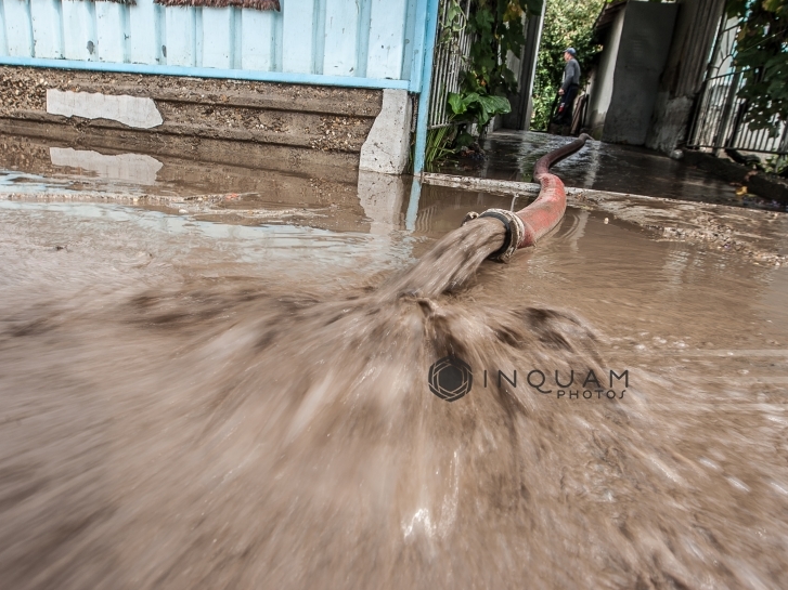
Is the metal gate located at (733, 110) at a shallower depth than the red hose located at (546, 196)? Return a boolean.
False

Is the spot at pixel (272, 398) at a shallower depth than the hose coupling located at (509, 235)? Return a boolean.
True

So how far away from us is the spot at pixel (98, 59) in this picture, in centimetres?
About 351.8 centimetres

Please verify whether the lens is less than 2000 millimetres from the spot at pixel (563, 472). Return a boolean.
True

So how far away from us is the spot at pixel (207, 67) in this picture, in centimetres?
About 337.9 centimetres

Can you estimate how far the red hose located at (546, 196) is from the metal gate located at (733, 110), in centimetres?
About 308.6 centimetres

